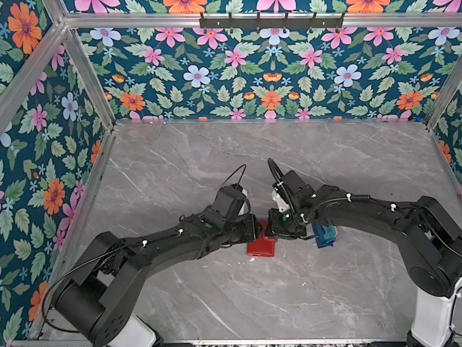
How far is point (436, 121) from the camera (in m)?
1.234
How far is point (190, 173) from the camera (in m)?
1.098
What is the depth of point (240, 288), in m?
0.866
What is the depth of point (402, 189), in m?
1.056
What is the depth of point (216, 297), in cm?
85.6
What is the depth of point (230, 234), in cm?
76.7
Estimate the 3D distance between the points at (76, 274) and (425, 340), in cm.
62.7
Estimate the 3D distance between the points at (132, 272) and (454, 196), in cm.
103.3
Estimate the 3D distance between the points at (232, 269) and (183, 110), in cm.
60.9
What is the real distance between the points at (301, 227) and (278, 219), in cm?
6.5
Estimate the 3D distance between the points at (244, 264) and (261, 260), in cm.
4.9
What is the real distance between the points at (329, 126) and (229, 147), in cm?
37.2
